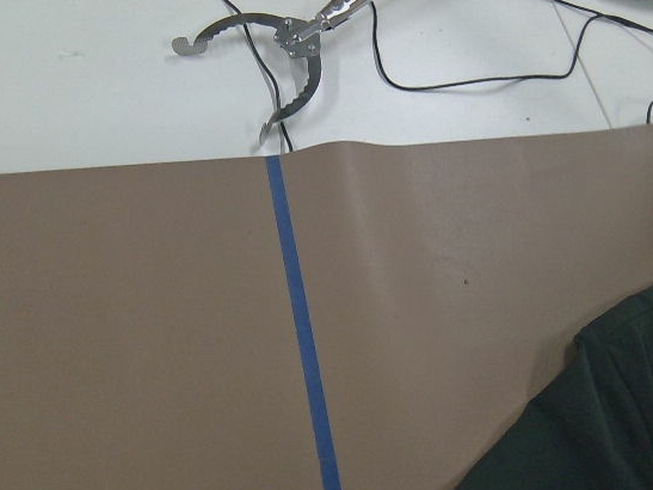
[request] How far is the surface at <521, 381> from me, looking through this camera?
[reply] 365 mm.
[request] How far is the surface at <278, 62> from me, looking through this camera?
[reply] 579 mm.
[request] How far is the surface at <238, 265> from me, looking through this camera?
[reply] 365 mm.
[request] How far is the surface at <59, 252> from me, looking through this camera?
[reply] 350 mm.
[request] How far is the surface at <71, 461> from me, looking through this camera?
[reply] 301 mm.
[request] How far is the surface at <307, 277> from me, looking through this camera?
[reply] 370 mm.
